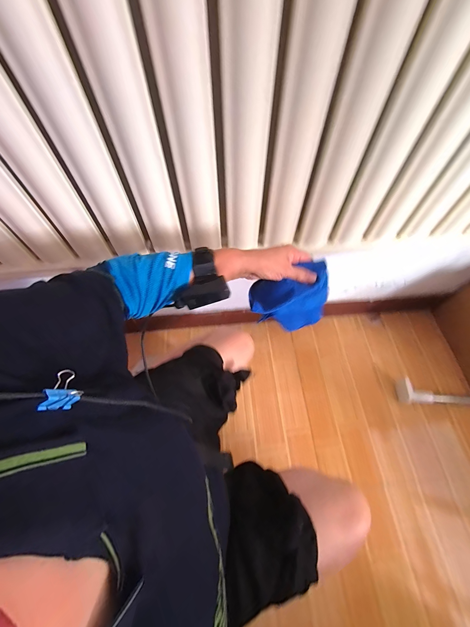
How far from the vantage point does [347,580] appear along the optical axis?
0.72 meters

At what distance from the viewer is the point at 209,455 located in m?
0.41

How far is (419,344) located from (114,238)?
112.6 cm

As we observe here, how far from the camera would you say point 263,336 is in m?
1.02

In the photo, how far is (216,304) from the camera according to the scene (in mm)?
926

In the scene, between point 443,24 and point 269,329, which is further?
point 269,329

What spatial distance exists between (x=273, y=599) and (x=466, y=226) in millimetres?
845

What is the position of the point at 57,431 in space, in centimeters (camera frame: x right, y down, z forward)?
(-13.5, 9.0, 19.2)

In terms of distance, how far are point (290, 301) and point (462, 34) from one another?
15.62 inches

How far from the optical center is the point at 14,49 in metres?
0.37

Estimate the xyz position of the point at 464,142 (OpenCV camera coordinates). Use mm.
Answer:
(394, -293, 434)

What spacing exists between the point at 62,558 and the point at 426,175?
71.2 cm

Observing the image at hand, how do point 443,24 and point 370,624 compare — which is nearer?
point 443,24

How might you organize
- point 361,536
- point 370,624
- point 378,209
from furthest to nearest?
point 370,624, point 378,209, point 361,536

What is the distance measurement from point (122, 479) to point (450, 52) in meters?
0.62

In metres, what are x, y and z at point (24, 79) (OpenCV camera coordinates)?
(-0.339, -0.377, 0.408)

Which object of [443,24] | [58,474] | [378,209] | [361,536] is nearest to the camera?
[58,474]

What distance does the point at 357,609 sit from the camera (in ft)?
2.25

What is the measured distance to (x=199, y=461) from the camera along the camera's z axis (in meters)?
0.32

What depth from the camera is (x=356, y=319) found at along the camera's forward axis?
1056 millimetres

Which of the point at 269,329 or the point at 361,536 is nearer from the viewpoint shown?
the point at 361,536

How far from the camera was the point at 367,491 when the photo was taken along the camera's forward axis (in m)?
0.78

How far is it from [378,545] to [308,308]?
0.78 meters
